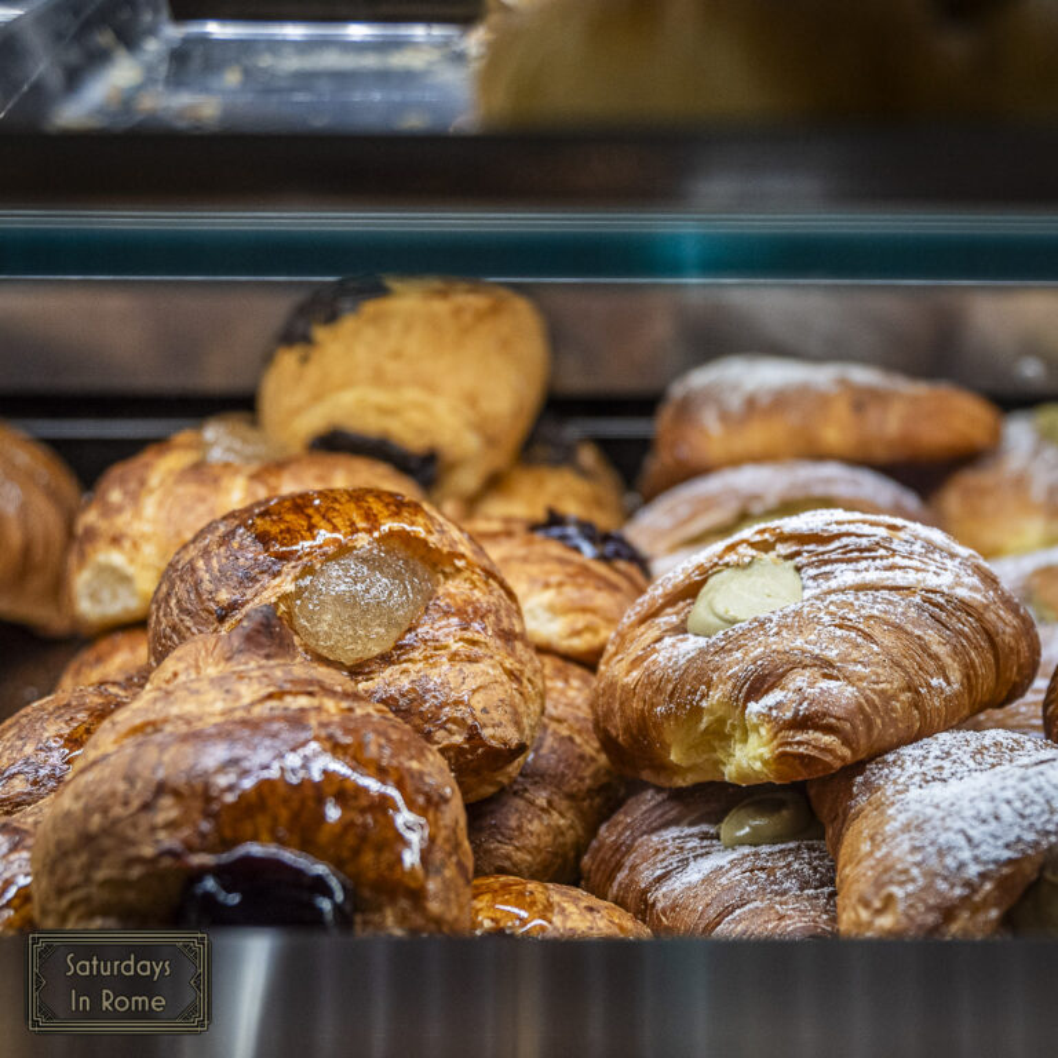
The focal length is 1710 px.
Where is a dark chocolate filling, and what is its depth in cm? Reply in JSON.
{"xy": [267, 891], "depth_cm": 38.9}
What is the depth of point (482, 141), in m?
0.384
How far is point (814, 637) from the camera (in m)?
0.461
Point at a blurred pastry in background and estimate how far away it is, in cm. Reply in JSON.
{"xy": [759, 503], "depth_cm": 69.7}
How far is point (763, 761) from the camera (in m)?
0.451
